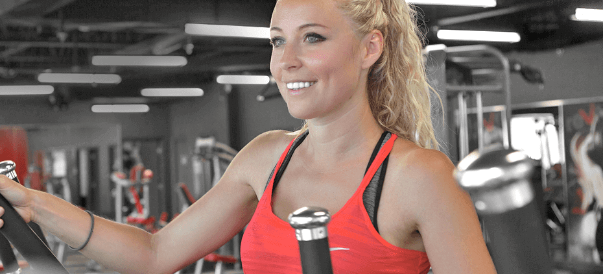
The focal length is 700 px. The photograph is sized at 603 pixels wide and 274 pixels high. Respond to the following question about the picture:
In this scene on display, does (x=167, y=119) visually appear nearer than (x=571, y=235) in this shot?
No

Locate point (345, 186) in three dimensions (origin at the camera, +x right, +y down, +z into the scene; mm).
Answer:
(79, 89, 1274)

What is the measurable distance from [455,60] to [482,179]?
17.0 feet

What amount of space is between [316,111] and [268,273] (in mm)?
305

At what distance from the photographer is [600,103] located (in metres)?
8.90

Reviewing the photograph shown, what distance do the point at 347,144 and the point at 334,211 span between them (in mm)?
142

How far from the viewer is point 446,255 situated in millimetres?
1083

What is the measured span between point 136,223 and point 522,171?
29.1 feet

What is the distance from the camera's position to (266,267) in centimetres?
127

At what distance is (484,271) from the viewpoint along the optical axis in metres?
1.06

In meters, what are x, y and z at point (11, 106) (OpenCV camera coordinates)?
(-7.25, -0.78, 16.95)

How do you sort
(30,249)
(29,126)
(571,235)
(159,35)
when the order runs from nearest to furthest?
(30,249)
(571,235)
(159,35)
(29,126)

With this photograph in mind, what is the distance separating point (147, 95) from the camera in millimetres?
17287

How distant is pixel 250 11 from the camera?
10602mm

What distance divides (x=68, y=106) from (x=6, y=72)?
3.46 m

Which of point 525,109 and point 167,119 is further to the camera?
point 167,119

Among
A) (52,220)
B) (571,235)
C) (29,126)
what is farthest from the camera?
(29,126)

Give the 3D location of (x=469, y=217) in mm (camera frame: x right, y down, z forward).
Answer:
(254, 124, 1102)

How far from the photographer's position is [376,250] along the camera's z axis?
1168 mm

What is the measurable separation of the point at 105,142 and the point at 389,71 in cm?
1778

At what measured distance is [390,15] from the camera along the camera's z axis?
1372mm

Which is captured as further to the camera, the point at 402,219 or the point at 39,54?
the point at 39,54

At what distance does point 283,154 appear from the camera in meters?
1.42
